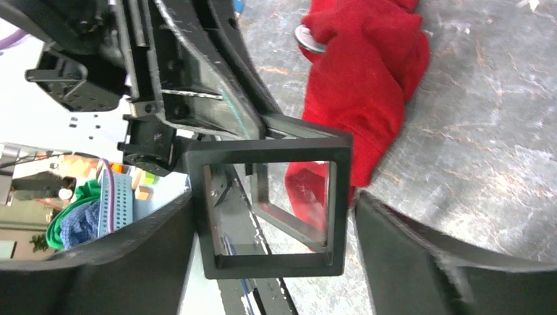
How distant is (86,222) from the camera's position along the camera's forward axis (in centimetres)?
76.8

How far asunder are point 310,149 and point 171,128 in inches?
16.05

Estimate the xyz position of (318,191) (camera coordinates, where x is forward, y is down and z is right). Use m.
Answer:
(0.146, 0.016, 0.019)

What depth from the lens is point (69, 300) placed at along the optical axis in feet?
0.19

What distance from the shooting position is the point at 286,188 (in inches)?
6.15

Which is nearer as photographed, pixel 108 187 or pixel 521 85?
pixel 521 85

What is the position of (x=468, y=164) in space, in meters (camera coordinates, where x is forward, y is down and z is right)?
(0.228, 0.005, 0.139)

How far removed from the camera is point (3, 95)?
1.074ft

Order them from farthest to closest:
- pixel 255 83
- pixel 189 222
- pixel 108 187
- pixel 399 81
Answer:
1. pixel 108 187
2. pixel 399 81
3. pixel 255 83
4. pixel 189 222

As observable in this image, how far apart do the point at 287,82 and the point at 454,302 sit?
394mm

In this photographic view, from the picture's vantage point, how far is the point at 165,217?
107mm

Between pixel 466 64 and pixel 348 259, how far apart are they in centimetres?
19.4

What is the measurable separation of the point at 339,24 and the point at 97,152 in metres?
0.37

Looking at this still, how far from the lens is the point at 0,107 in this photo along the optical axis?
38.0 centimetres

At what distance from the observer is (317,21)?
0.26m

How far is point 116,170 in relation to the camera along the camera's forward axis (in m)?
1.00

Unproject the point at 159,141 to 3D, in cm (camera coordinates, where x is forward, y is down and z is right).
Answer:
(46.7, -2.4, -17.8)

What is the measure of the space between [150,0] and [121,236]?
146mm

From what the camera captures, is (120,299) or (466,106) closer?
(120,299)

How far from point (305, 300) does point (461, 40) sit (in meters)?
0.28

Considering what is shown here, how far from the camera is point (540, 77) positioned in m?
0.21

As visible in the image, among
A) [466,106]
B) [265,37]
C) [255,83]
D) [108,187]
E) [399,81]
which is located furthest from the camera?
[108,187]
